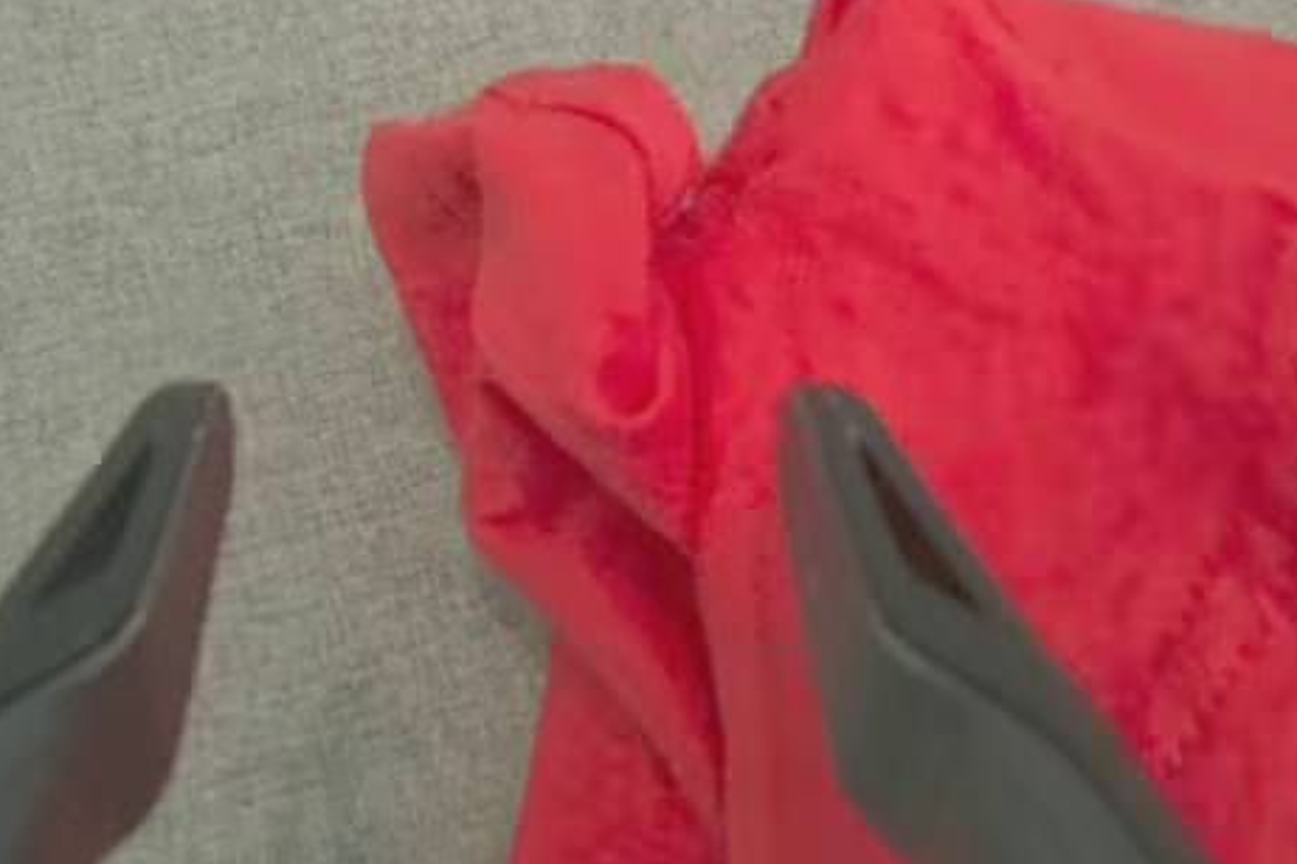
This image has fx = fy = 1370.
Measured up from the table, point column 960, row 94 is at 2 in.
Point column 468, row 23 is 0 in above the table.
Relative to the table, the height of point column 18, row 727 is 4 in.
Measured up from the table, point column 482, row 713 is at 0 in.
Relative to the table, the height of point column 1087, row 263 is 2 in.
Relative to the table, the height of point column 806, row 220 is 2 in.
